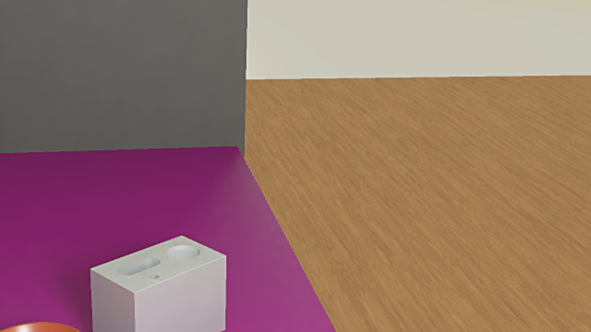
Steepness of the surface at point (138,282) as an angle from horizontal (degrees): 0°
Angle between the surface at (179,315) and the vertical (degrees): 0°
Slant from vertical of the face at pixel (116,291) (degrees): 0°
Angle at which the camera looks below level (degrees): 19°
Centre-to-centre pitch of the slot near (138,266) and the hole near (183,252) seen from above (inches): 2 in
